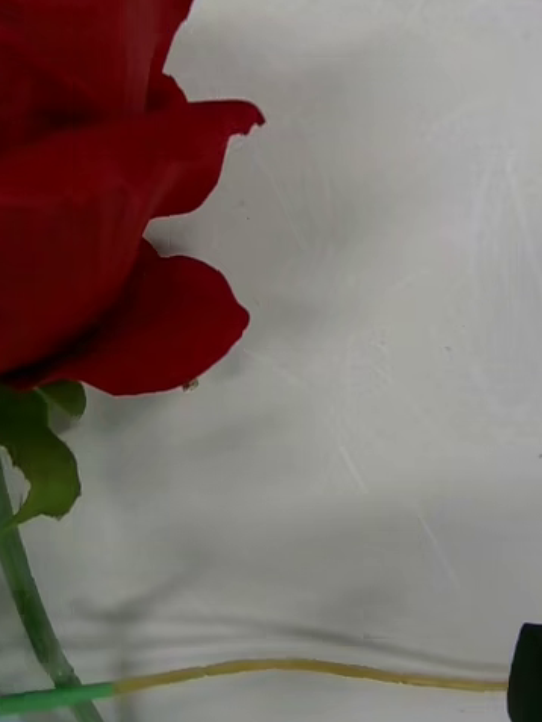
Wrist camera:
Question: Let me check the distance from the point at [79, 450] to the point at [188, 603]. In centimetres, please.
Answer: Roughly 5.1 cm.

Question: Let me check the distance from the point at [143, 312] to the point at [179, 636]. In centimetres, please.
Answer: Roughly 10.4 cm.

Question: Let me check the distance from the point at [226, 516] to the point at [67, 713]. In centimetres, please.
Answer: Roughly 8.0 cm.

Question: Estimate the camera's range to the point at [179, 636]. In centimetres, please.
Answer: 15.7 cm from the camera.

Question: Now determine: the point at [392, 85] or the point at [143, 312], which is farther from the camera?
Answer: I think the point at [392, 85].

Question: What is the depth value of the point at [79, 450]? In centimetres, please.
Answer: Maybe 13.8 cm.

